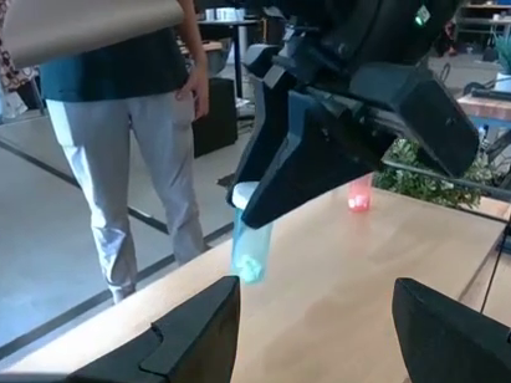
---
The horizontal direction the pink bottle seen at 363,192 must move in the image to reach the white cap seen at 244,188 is left.
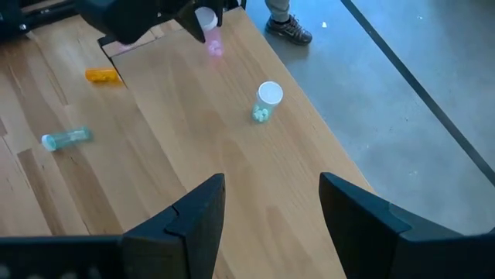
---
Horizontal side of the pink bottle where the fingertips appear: right
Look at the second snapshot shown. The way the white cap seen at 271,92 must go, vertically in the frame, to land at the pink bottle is up.
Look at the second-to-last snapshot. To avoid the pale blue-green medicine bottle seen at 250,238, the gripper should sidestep right.
